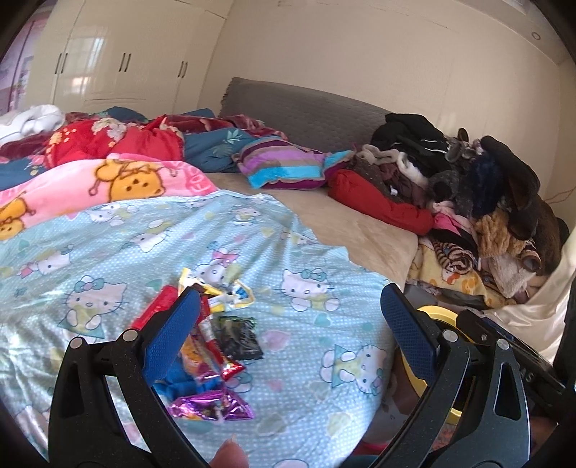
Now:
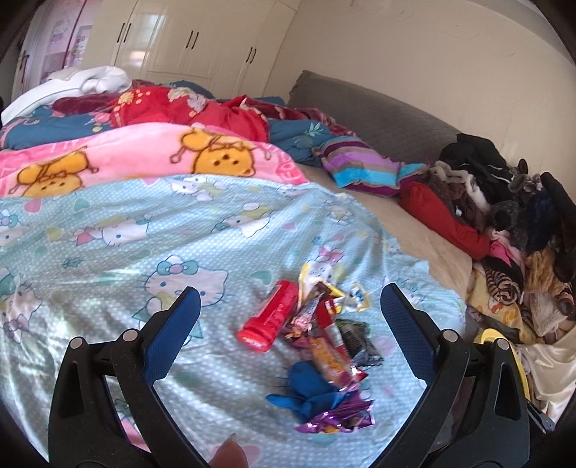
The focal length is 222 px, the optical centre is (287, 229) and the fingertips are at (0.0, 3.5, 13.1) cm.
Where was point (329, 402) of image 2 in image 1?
[192, 390]
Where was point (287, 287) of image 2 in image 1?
[167, 291]
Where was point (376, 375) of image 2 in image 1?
[261, 369]
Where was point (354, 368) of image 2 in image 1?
[228, 361]
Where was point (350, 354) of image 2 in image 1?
[220, 348]
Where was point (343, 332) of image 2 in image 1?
[221, 327]
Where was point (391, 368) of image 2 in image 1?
[280, 361]
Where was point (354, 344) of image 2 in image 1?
[225, 338]
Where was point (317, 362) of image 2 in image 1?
[181, 353]
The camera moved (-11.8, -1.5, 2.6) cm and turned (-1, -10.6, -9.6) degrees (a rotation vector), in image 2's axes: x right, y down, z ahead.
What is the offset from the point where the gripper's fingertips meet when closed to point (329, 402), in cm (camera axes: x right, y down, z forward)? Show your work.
Match in image 1: (192, 390)
Lens distortion: too large to triangulate
Depth ≈ 14.2 cm
Right of the camera ≈ 3.5 cm
Down from the camera ≈ 14.6 cm
Offset = (right, down, depth) − fingertips = (3.5, 14.6, 14.2) − (0.0, 3.5, 13.1) = (3.5, 11.1, 1.1) cm
Between the fingers? no
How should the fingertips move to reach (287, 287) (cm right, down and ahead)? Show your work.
Match in image 1: (167, 291)
Lens distortion: too large to triangulate
Depth ≈ 25.1 cm
Right of the camera = (x − centre x) × depth / focal length = (287 − 287) × 25.1 / 222 = 0.0 cm
Down from the camera = (y − centre y) × depth / focal length = (287 − 229) × 25.1 / 222 = 6.6 cm
Offset = (right, down, depth) − fingertips = (0.0, 6.6, 25.1) − (0.0, 3.5, 13.1) = (0.0, 3.1, 12.0) cm
Between the fingers? no
